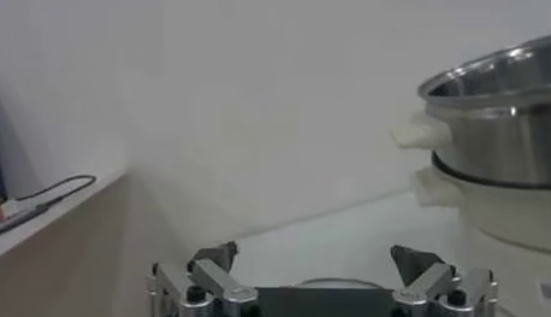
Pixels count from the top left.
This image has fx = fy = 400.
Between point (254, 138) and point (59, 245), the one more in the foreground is point (254, 138).
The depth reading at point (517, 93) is 0.26 m.
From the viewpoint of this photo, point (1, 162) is 0.81 m away.
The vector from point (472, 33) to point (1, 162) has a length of 0.91 m.
